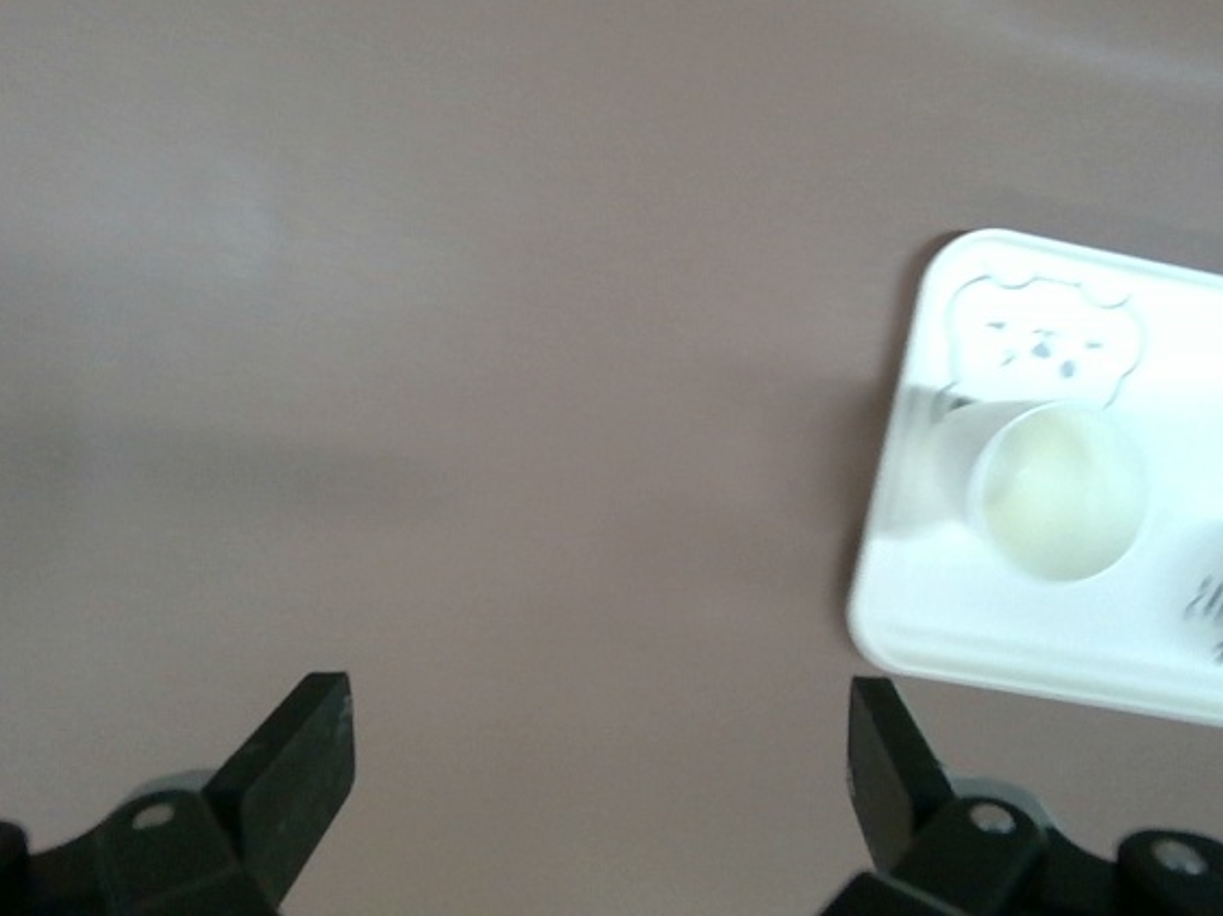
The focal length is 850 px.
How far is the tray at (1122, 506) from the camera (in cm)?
42.9
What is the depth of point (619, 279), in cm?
40.0
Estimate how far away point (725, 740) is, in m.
0.428
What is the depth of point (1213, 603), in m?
0.432
